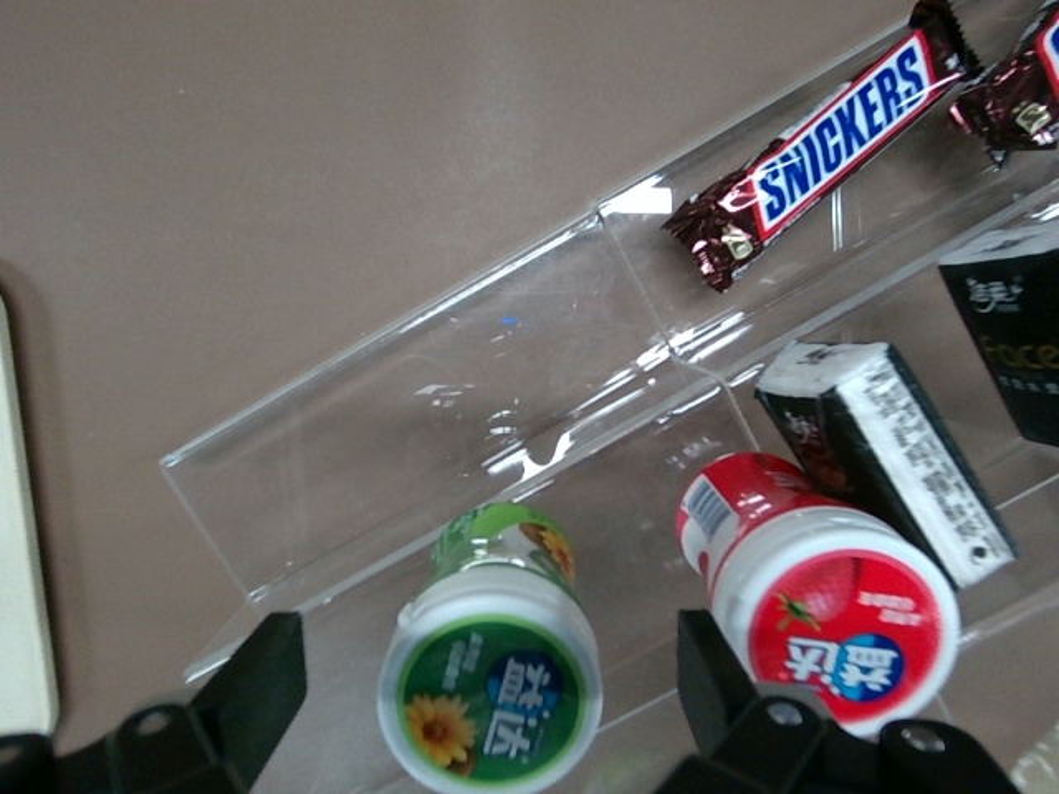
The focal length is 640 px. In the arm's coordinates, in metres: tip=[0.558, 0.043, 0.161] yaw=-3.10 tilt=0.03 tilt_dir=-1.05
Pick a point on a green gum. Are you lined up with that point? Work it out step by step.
Green gum: pixel (492, 669)
Where the gripper would land: (496, 616)
Offset right in the picture ~ 0.000 m
Offset up in the picture ~ -0.011 m
Picture right, in the arm's axes = (cos(yaw), sin(yaw)) = (cos(-3.10), sin(-3.10)) = (-0.999, -0.042)
Picture up, in the arm's axes = (-sin(yaw), cos(yaw)) = (0.042, -0.999)
Move = offset right * picture right + offset up * picture up = 0.000 * (-0.999, -0.042) + (-0.011) * (0.042, -0.999) = (0.000, 0.011) m
Goal = tip + move = (0.558, 0.043) + (0.000, 0.011) = (0.558, 0.054) m
Length of the move = sqrt(0.000**2 + 0.011**2) = 0.011 m
Lined up (within 0.02 m)? 0.011 < 0.02, so yes
